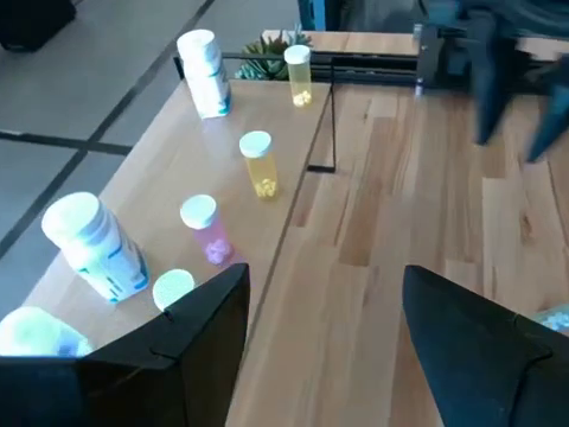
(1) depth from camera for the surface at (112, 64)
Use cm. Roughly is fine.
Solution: 270 cm or so.
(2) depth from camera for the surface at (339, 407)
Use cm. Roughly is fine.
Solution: 38 cm or so.
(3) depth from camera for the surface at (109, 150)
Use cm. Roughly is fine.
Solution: 209 cm or so.
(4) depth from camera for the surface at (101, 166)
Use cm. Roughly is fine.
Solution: 201 cm or so.
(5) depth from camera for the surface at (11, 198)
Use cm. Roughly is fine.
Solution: 193 cm or so.
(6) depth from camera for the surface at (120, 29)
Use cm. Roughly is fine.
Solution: 304 cm or so.
